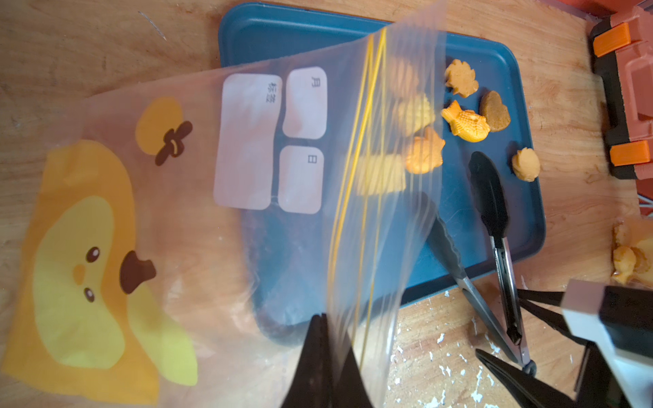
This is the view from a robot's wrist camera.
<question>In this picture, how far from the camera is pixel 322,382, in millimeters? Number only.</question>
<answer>66</answer>
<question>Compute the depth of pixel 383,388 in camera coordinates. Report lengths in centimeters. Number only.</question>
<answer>20.9</answer>
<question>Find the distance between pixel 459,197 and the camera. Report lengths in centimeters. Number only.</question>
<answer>26.9</answer>
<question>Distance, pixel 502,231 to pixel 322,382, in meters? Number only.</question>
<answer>0.261</answer>
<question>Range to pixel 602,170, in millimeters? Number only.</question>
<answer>408</answer>
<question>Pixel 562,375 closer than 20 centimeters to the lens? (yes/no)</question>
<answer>no</answer>
